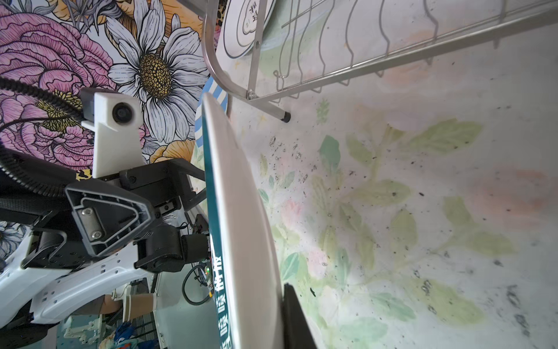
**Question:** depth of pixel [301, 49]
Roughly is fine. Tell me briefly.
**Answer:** The distance between the lens and pixel [301, 49] is 32 cm.

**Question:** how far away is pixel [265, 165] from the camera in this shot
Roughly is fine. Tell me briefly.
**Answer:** Pixel [265, 165] lies at roughly 36 cm from the camera.

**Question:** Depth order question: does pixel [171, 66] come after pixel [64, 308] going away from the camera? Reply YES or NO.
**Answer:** YES

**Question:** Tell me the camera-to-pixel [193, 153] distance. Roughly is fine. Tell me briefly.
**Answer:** In this image, the depth of pixel [193, 153] is roughly 63 cm.

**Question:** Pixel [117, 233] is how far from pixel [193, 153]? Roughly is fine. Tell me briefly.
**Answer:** The direct distance between pixel [193, 153] and pixel [117, 233] works out to 50 cm.

